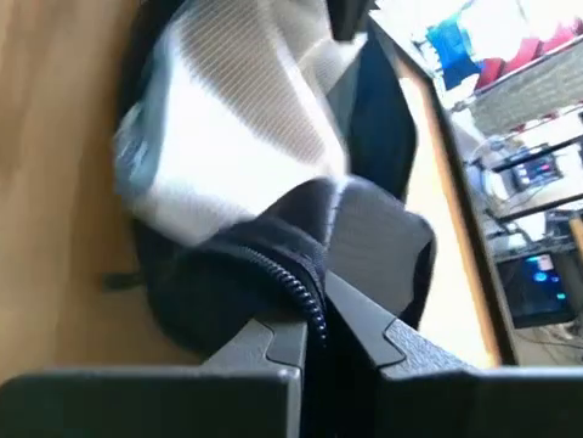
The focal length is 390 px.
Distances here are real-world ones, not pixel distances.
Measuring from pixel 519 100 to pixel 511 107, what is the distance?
0.282ft

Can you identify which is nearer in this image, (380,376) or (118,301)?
(380,376)

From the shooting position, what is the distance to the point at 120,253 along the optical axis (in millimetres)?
203

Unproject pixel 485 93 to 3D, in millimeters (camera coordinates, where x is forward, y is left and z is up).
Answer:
(3886, -1879, 1222)

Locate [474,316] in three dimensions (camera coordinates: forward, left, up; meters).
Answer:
(0.546, -0.250, -0.134)

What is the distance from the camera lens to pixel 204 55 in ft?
0.71

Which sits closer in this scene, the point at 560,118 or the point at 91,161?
the point at 91,161

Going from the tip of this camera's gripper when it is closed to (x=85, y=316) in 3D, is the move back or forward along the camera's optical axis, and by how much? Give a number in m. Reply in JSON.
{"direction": "forward", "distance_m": 0.071}

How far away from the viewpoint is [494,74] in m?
3.84

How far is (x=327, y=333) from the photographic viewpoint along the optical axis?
8.5 centimetres

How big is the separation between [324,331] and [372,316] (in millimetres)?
11

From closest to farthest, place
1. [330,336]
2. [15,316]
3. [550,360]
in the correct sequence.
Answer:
[330,336] → [15,316] → [550,360]

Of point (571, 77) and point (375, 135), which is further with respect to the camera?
point (571, 77)

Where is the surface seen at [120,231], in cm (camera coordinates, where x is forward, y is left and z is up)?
(20.8, 9.2, -0.7)

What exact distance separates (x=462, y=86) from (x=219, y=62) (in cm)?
434.0

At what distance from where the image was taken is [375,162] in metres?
0.34

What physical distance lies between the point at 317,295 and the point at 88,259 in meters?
0.15

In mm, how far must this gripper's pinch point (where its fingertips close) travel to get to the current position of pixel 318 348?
30

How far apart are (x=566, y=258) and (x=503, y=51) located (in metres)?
2.06

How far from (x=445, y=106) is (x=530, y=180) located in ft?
11.95

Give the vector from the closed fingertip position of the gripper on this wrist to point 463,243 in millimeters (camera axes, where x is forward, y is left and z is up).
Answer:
(498, -254, -19)

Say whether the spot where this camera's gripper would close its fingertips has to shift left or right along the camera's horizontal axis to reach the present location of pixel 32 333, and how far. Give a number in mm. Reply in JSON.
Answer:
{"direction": "left", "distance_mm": 117}

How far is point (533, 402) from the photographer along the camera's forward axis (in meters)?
0.04

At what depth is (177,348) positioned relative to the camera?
209 millimetres

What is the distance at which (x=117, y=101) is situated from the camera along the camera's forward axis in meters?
0.23

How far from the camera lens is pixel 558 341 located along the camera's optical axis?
3.18 metres

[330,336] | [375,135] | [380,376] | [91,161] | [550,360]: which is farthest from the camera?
[550,360]
